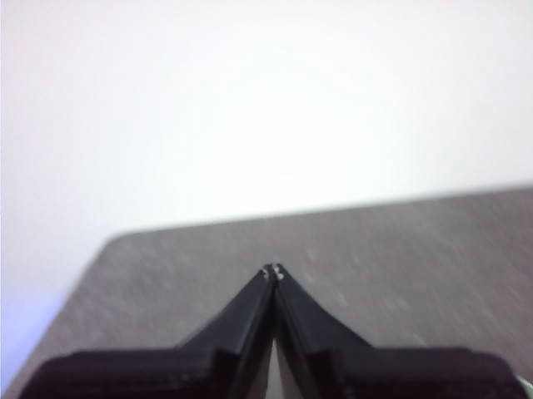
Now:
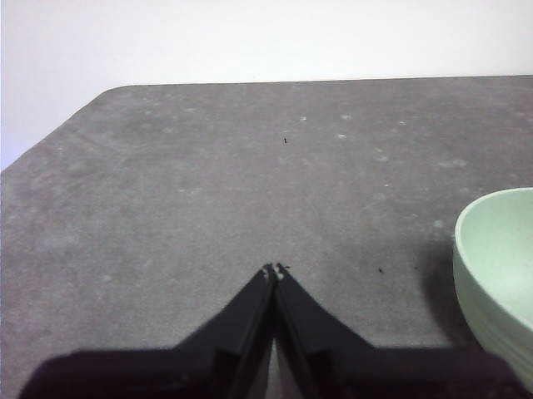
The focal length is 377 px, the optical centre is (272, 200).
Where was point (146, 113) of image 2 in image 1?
[147, 266]
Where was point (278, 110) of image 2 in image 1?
[257, 252]
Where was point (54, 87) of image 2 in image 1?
[63, 245]
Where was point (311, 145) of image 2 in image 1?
hidden
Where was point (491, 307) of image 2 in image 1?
out of view
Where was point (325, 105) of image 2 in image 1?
[294, 243]
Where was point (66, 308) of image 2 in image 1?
out of view
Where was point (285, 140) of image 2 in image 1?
hidden
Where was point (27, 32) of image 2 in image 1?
[41, 204]
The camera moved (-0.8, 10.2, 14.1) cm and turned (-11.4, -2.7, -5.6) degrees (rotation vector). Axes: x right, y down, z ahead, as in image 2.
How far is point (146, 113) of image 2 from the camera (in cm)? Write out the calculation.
Same point in image 1: (147, 266)
Lens distortion: small
Without the rotation = (147, 266) rotated by (11.4, 2.7, 5.6) degrees = (166, 179)
Shift in y = 179 - 113 = 66 px
Pixels from centre = 179 - 200 = -21 px
Depth = (focal length * move down - pixels from centre * move ahead) / shift = (377 * 10.2 - (-21) * 14.1) / 66 = (3845.4 - (-296.1)) / 66 = 4141.5 / 66 = 62.8 cm
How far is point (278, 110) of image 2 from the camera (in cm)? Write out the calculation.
Same point in image 1: (257, 252)
Lens distortion: small
Without the rotation = (257, 252) rotated by (11.4, 2.7, 5.6) degrees = (274, 176)
Shift in y = 176 - 110 = 66 px
Pixels from centre = 176 - 200 = -24 px
Depth = (focal length * move down - pixels from centre * move ahead) / shift = (377 * 10.2 - (-24) * 14.1) / 66 = (3845.4 - (-338.4)) / 66 = 4183.8 / 66 = 63.4 cm
